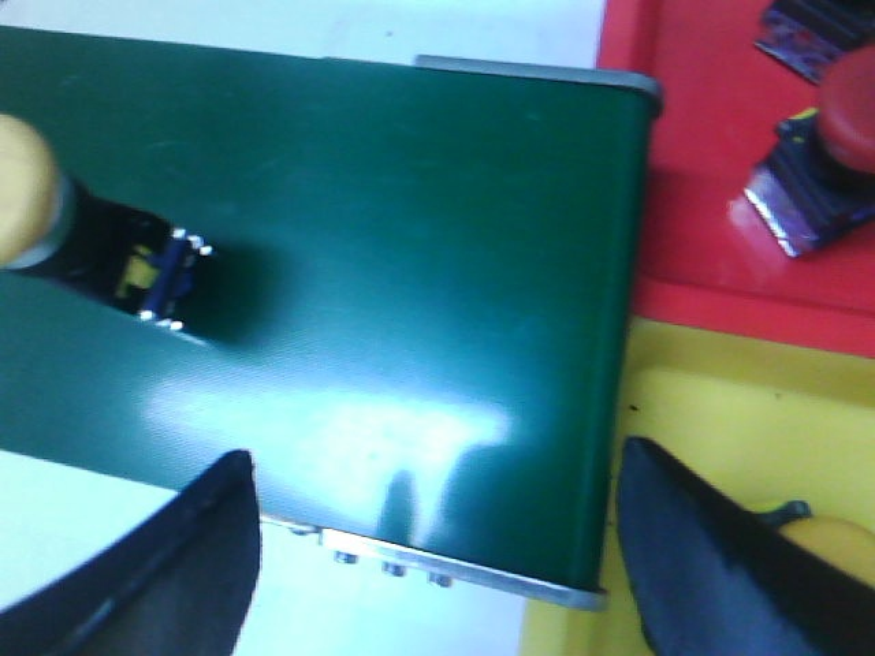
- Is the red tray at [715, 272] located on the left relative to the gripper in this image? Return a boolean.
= false
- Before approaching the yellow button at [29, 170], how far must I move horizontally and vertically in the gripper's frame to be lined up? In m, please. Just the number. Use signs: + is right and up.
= [-0.087, 0.049]
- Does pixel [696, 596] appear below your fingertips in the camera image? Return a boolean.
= true
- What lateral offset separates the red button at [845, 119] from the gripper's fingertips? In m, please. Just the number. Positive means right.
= 0.113
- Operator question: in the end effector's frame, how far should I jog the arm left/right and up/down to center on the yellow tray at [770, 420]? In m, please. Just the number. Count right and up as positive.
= [0.119, -0.052]
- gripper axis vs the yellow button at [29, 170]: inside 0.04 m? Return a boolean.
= false
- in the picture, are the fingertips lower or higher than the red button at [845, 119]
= lower
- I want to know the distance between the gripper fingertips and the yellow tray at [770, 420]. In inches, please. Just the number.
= 7.0
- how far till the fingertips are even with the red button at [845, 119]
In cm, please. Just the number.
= 10.3
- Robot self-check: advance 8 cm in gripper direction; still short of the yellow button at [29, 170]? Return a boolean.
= false
